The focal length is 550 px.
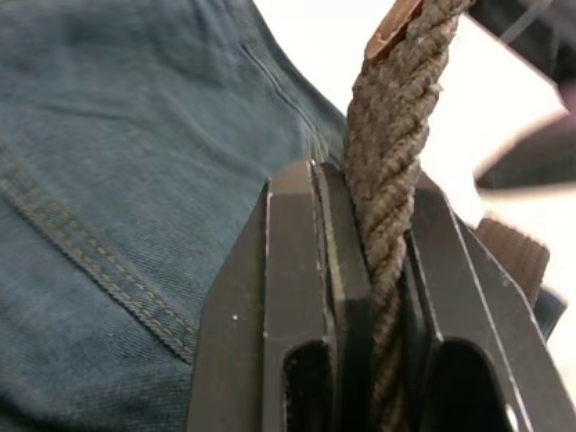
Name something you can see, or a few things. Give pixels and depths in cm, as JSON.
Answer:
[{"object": "brown woven belt", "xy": [393, 168], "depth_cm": 6.5}]

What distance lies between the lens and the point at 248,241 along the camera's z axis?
68 mm

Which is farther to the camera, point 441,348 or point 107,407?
point 107,407

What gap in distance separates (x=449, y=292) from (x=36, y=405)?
4.77 inches

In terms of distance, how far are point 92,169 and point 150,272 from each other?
43 mm

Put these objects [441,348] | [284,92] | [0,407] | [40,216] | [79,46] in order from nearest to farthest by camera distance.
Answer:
[441,348]
[0,407]
[40,216]
[79,46]
[284,92]

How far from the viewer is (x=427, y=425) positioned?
6.0 centimetres

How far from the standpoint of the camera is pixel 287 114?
0.277 m

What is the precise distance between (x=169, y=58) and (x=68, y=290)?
12.1 centimetres

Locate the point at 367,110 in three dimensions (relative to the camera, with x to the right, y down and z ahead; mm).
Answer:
(11, -14, 73)

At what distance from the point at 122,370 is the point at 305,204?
0.360 ft

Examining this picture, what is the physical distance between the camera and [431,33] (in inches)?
2.57

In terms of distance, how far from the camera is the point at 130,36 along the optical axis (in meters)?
0.226

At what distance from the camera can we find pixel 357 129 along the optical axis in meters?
0.074

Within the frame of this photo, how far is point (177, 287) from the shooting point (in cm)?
18.5

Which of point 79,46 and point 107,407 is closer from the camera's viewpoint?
point 107,407

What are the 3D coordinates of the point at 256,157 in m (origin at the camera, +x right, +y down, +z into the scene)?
(-0.014, -0.027, 0.246)

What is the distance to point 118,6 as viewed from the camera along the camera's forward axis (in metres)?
0.222
